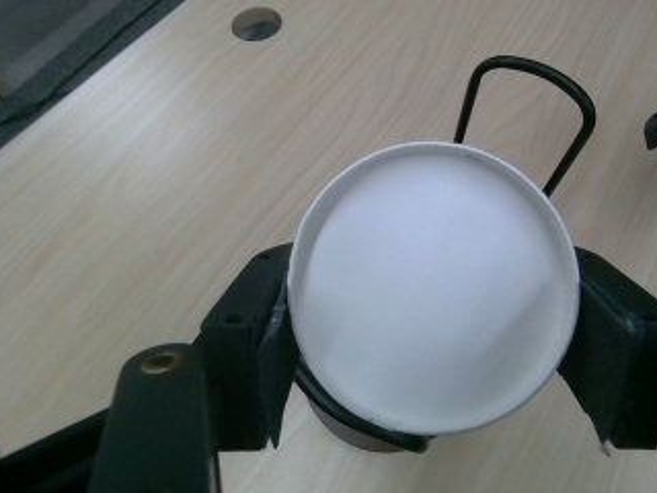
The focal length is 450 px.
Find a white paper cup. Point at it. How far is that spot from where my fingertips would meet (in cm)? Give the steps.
Where the fingertips would meet: pixel (418, 276), depth ≈ 11.4 cm
White paper cup: pixel (432, 280), depth ≈ 8.4 cm
Ahead = object depth - fingertip depth = 8.4 - 11.4 = -3.0 cm
Right of the fingertips ≈ 0.0 cm
Down from the fingertips ≈ -0.1 cm
Total distance = √(ahead² + right² + down²) = √((-3.0)² + 0.0² + (-0.1)²) = 3.0 cm
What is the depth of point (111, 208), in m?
0.341
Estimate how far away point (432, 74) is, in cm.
39.9
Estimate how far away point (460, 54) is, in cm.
40.9
